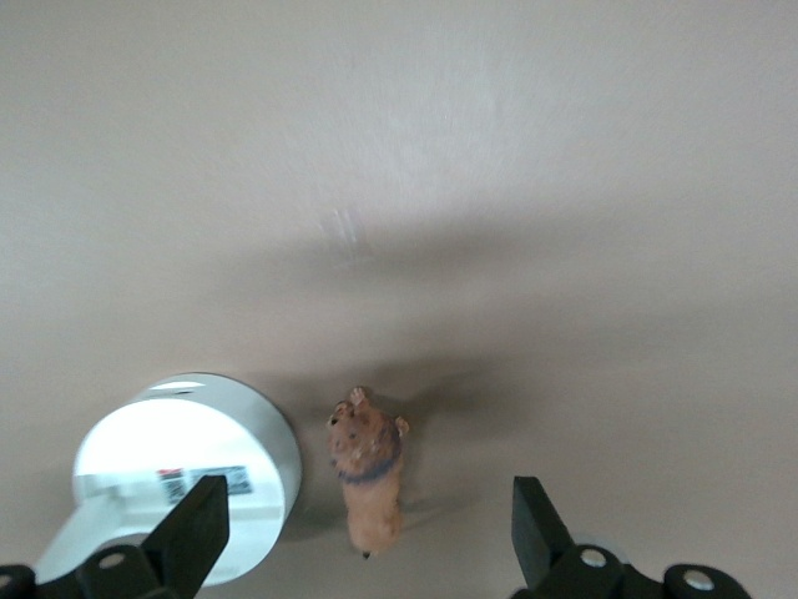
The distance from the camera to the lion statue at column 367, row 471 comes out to 8.3 inches.
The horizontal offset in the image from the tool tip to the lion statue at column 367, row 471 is 0.2 inches left.
